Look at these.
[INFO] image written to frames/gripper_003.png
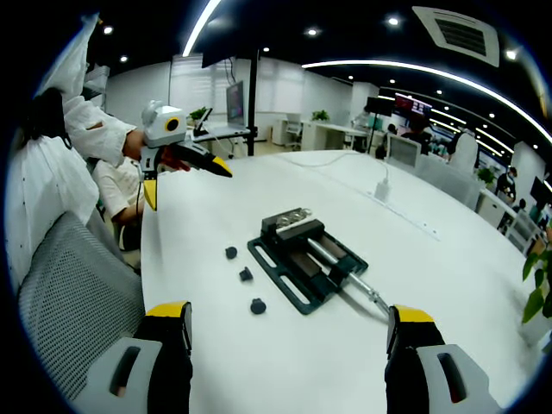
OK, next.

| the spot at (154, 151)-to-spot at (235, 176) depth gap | 12in |
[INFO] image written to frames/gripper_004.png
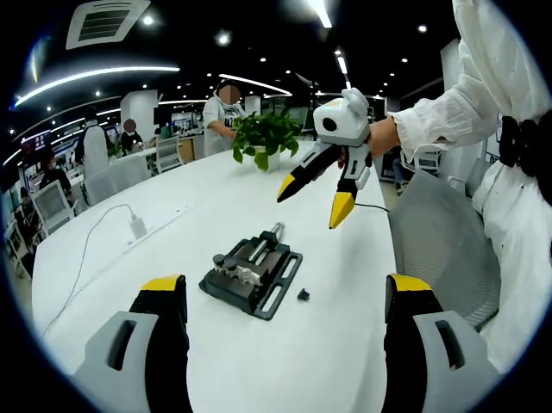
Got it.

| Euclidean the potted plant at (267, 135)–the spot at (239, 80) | 203in |
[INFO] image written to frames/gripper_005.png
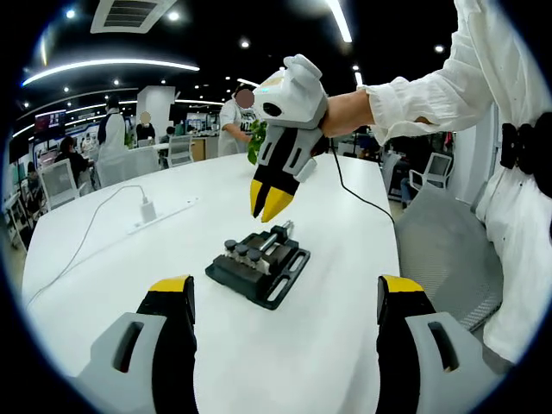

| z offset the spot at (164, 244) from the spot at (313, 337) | 6in |
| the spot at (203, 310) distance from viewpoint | 8in |
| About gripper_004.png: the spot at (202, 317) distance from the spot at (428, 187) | 21in |
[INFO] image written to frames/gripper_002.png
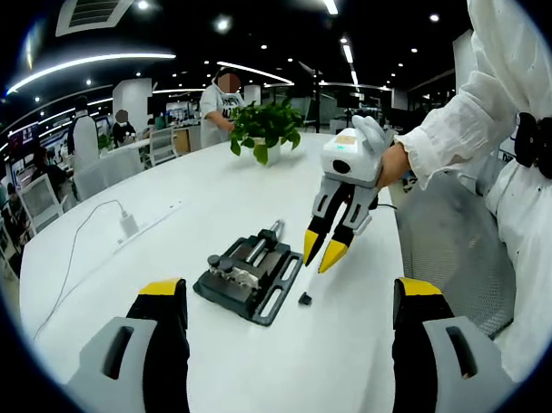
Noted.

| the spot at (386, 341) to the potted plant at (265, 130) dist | 30in |
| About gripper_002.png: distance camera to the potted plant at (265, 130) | 29in |
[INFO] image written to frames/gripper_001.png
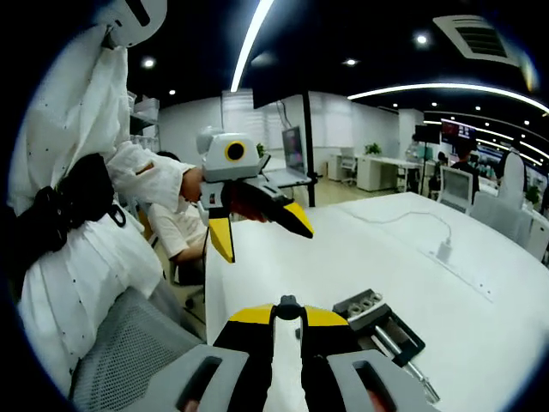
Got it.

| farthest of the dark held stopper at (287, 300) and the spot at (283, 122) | the spot at (283, 122) |
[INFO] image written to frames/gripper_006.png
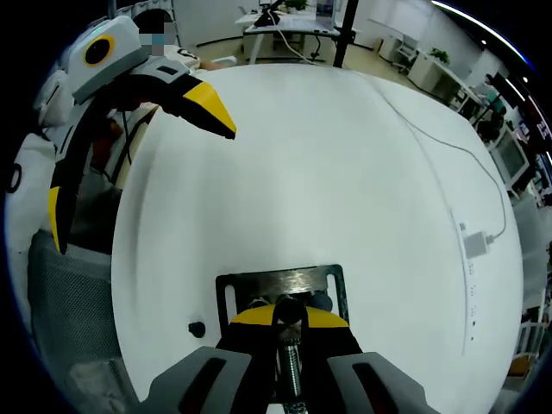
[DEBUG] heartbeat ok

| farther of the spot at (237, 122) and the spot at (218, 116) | the spot at (237, 122) |
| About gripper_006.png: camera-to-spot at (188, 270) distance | 7in |
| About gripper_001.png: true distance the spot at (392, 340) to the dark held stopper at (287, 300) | 8in |
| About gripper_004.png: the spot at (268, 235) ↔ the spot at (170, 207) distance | 16in |
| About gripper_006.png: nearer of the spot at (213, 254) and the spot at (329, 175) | the spot at (213, 254) |
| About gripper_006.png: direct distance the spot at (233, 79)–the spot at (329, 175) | 13in |
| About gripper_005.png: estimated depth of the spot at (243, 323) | 8in |
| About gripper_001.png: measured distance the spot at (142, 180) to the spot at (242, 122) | 178in |
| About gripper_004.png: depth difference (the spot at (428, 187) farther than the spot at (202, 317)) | 5in |
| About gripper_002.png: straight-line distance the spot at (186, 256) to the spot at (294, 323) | 9in |
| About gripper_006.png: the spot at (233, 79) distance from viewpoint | 13in |
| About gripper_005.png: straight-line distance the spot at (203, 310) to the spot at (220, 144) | 67in |
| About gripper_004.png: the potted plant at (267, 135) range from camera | 30in |
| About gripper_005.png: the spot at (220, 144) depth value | 65in |
